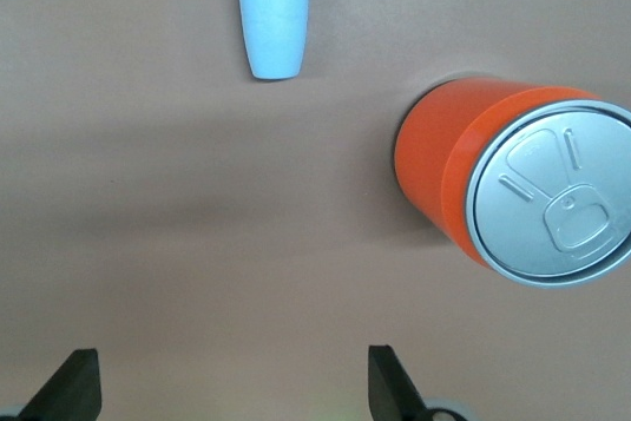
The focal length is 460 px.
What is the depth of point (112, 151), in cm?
57.8
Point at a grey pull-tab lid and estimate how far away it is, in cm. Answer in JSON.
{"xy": [553, 188], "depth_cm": 37.5}
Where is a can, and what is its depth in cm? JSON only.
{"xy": [523, 170], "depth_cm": 37.3}
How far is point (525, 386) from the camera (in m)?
0.668
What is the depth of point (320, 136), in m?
0.570
